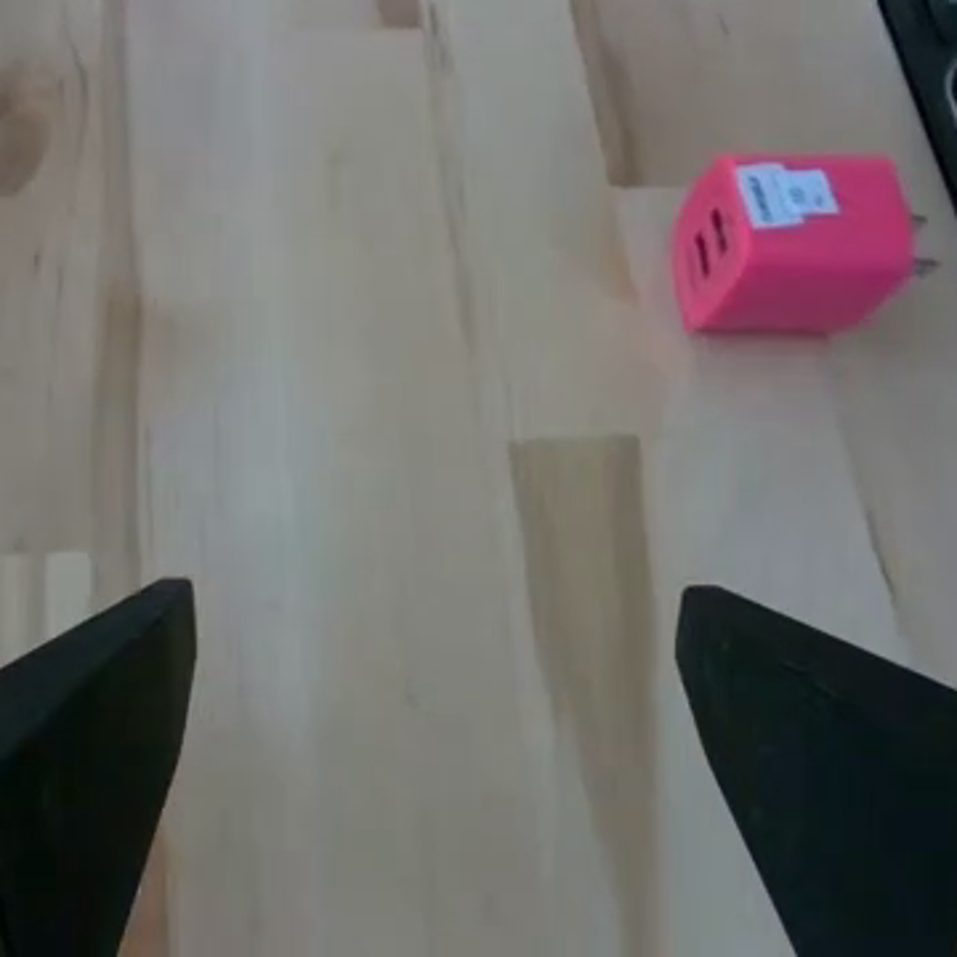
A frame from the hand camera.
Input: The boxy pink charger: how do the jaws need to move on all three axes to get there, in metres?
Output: right by 0.083m, then up by 0.042m, then forward by 0.097m
